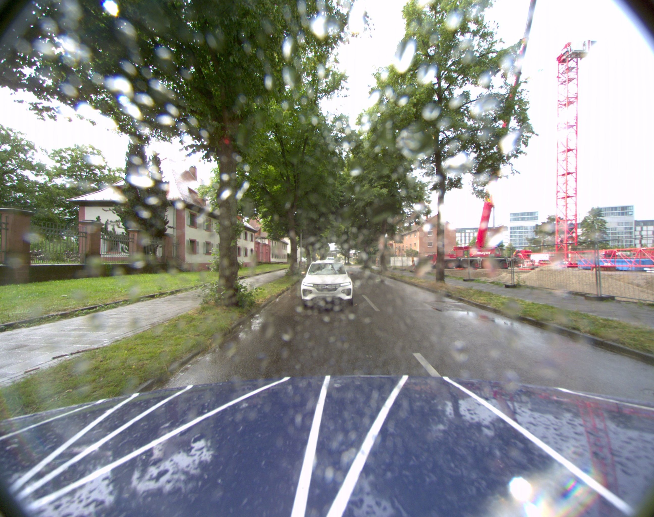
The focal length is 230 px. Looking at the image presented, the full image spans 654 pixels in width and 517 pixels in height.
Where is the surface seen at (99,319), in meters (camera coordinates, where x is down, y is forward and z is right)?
(1.50, 5.88, -5.87)

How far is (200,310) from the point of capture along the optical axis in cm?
625

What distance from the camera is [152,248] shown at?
20906 millimetres

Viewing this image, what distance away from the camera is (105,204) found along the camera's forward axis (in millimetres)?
23170

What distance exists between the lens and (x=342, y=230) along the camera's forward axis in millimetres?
77413

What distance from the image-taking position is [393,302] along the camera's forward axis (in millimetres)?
8605

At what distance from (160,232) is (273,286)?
594 inches

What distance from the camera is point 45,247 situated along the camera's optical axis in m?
14.5

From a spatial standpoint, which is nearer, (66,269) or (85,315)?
(85,315)

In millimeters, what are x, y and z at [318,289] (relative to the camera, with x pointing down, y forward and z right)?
(805, 6566, -272)

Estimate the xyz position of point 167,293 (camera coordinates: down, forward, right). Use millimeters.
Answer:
(1303, 9110, -6392)

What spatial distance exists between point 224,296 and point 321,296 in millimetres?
2670

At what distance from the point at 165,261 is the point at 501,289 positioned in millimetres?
25702

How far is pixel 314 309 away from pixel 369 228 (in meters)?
27.6

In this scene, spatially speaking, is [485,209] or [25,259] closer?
[25,259]

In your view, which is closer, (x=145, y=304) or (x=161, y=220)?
(x=145, y=304)

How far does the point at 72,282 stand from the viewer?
12.4 metres

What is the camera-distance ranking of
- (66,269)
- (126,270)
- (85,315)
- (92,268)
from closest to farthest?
(85,315), (66,269), (92,268), (126,270)

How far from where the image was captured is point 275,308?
7.90m

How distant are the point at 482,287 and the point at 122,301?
15.6 meters

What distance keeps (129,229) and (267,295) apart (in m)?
17.3

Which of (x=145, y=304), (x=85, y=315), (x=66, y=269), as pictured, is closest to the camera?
(x=85, y=315)

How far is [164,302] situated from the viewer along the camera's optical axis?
8142 mm
